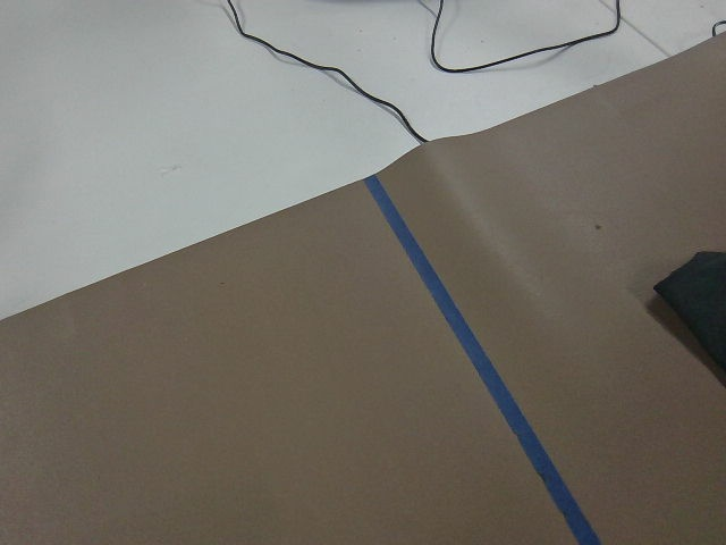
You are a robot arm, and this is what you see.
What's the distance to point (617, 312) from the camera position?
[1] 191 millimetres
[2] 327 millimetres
[2] 327 millimetres
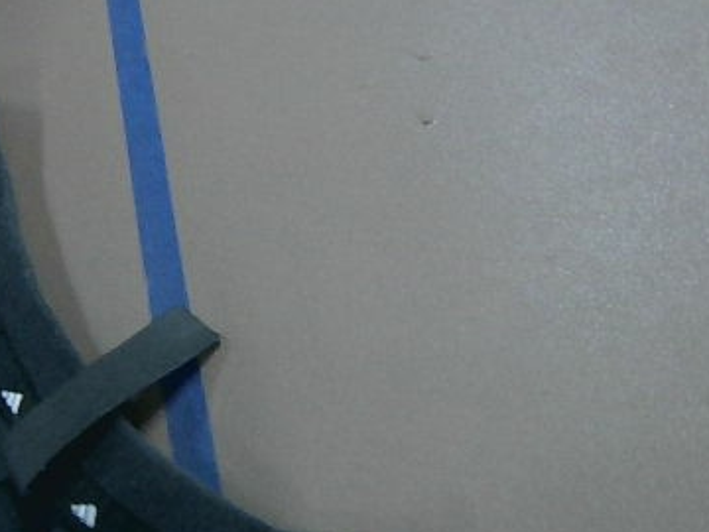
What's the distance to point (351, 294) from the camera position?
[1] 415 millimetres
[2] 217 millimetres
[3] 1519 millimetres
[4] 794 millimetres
[2] 217 millimetres
